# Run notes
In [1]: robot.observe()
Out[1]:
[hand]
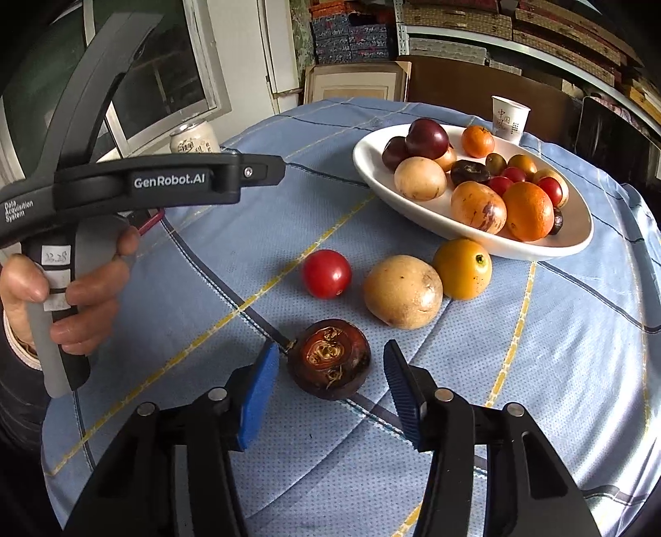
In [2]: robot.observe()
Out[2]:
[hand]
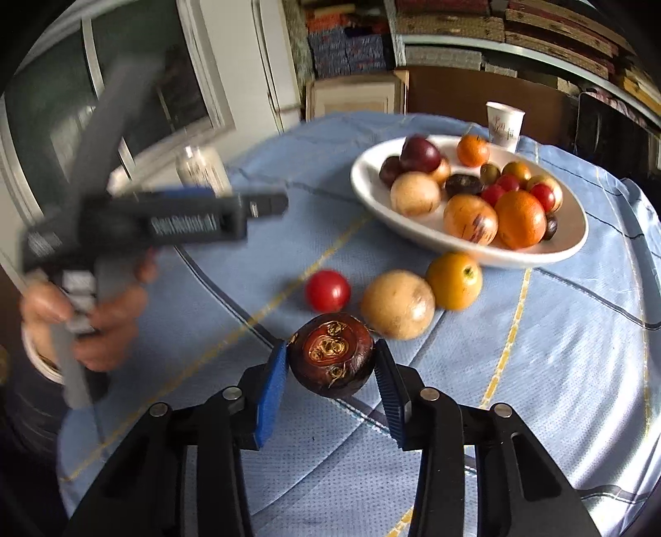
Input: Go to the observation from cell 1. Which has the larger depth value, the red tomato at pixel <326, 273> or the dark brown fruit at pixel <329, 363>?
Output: The red tomato.
